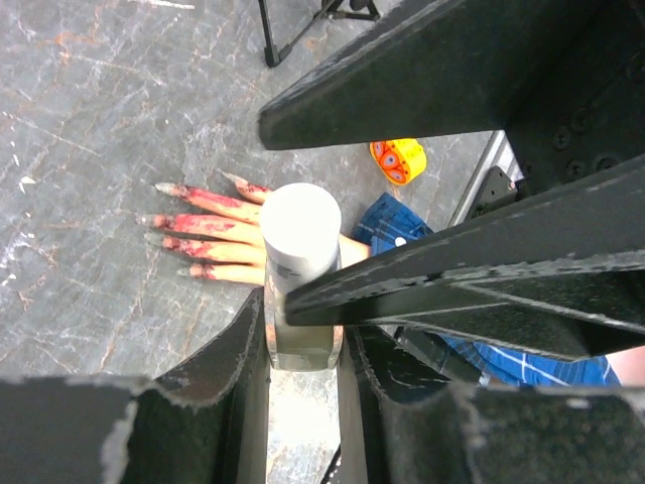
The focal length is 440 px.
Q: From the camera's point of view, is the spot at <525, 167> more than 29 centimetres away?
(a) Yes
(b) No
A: (b) No
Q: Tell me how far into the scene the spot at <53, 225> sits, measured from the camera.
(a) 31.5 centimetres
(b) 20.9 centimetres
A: (a) 31.5 centimetres
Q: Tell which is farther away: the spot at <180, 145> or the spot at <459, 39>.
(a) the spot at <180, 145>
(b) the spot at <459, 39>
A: (a) the spot at <180, 145>
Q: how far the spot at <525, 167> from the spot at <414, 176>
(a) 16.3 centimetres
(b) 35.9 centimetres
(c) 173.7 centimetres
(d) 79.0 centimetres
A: (b) 35.9 centimetres
